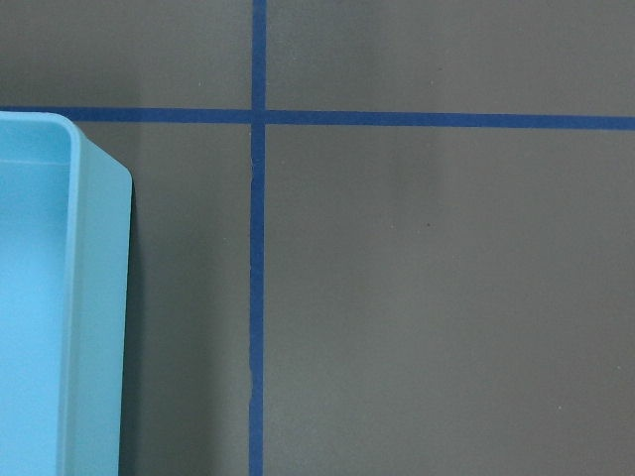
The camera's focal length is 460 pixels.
Measured in 3D, the distance from the spot at pixel (331,255) to the spot at pixel (439,183) is 10 cm.
From where the picture was taken, the spot at pixel (283,56) is about 33 cm away.
Between the spot at pixel (108,379) and the spot at pixel (439,183), the object deeper in the scene is the spot at pixel (439,183).
In camera coordinates, the spot at pixel (333,277) has a depth of 34 cm.
From the spot at pixel (615,47) to the spot at pixel (283,56) it is 25 cm.
The estimated depth of the spot at pixel (615,47) from the camera is 35 cm.
